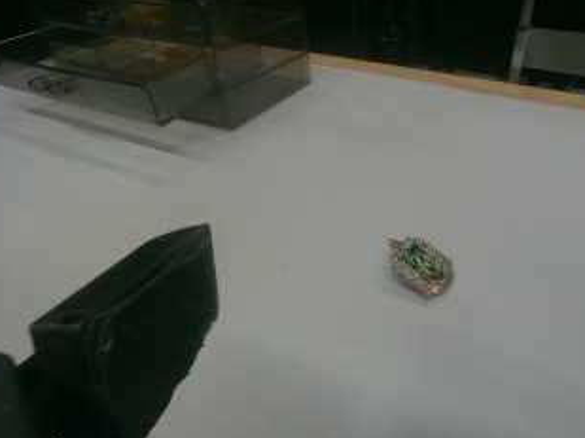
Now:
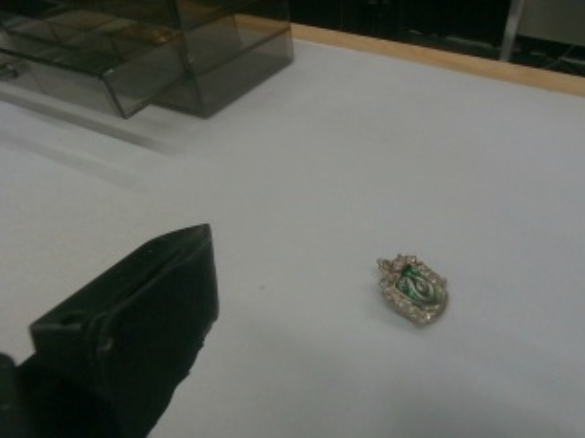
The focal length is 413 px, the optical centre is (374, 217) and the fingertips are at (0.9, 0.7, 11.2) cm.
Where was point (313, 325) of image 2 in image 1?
[328, 297]
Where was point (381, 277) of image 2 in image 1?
[391, 255]
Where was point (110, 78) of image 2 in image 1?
[151, 89]
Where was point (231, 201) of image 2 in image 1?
[254, 198]
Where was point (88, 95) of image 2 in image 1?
[129, 106]
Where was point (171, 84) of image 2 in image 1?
[201, 98]
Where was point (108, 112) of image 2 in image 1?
[146, 121]
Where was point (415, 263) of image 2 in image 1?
[423, 244]
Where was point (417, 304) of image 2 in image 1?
[424, 278]
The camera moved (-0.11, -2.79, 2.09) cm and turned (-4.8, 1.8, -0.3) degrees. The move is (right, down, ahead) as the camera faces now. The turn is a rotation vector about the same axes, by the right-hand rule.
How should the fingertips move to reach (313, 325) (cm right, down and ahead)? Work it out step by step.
In image 1: (328, 297)
Lens distortion: small
Corrected for the turn = (328, 297) rotated by (4.8, -1.8, 0.3) degrees = (315, 262)
Disparity in y = 262 - 325 = -63 px
Pixels from centre = 262 - 217 = 45 px
Depth = (focal length * move down - pixels from centre * move ahead) / disparity = (413 * (-2.79) - 45 * 2.09) / (-63) = (-1152.27 - 94.05) / (-63) = -1246.32 / (-63) = 19.8 cm
Right of the camera = (x - centre x) * depth / focal length = (313 - 374) * 19.8 / 413 = -2.9 cm
Down from the camera = (y - centre y) * depth / focal length = (325 - 217) * 19.8 / 413 = 5.2 cm
From the fingertips = (right, down, depth) - fingertips = (-2.9, 5.2, 19.8) - (0.9, 0.7, 11.2) = (-3.8, 4.5, 8.6) cm
Is that point where the fingertips would close? no
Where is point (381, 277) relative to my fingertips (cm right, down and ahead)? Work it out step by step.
In image 1: (391, 255)
Lens distortion: small
Corrected for the turn = (391, 255) rotated by (4.8, -1.8, 0.3) degrees = (378, 220)
Disparity in y = 220 - 277 = -57 px
Pixels from centre = 220 - 217 = 3 px
Depth = (focal length * move down - pixels from centre * move ahead) / disparity = (413 * (-2.79) - 3 * 2.09) / (-57) = (-1152.27 - 6.27) / (-57) = -1158.54 / (-57) = 20.3 cm
Right of the camera = (x - centre x) * depth / focal length = (381 - 374) * 20.3 / 413 = 0.3 cm
Down from the camera = (y - centre y) * depth / focal length = (277 - 217) * 20.3 / 413 = 2.9 cm
From the fingertips = (right, down, depth) - fingertips = (0.3, 2.9, 20.3) - (0.9, 0.7, 11.2) = (-0.6, 2.2, 9.1) cm
Is that point where the fingertips would close? no
